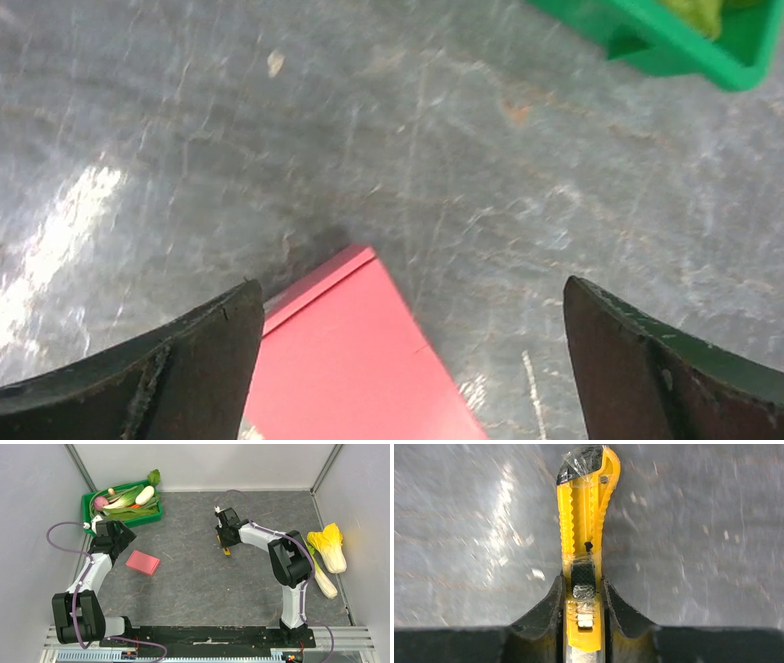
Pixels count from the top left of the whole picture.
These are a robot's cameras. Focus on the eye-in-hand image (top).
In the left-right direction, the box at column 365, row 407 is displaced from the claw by twenty-two millimetres left.
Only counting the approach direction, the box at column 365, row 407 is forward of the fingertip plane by nine millimetres.
